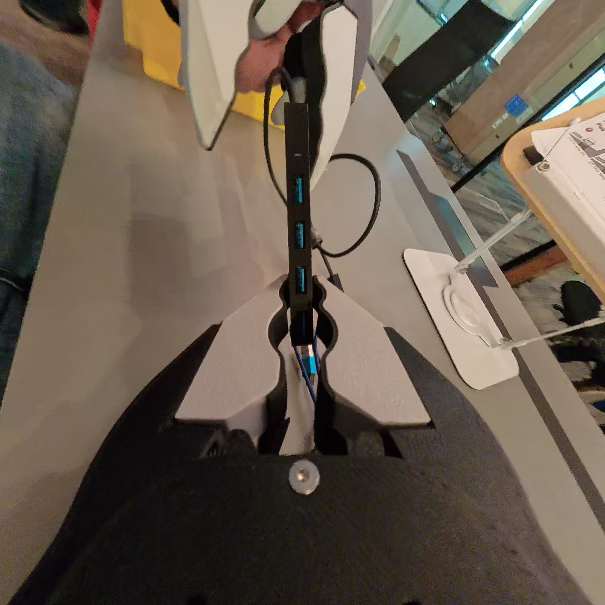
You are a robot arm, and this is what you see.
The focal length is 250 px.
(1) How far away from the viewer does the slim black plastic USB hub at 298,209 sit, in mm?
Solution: 110 millimetres.
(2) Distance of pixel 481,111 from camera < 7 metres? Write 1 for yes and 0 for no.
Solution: 1
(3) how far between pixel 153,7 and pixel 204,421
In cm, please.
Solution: 40.0 centimetres.
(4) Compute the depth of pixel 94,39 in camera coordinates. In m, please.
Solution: 0.296 metres.
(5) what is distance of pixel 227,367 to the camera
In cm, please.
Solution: 7.8 centimetres.
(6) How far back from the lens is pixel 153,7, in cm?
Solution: 25.7 centimetres.
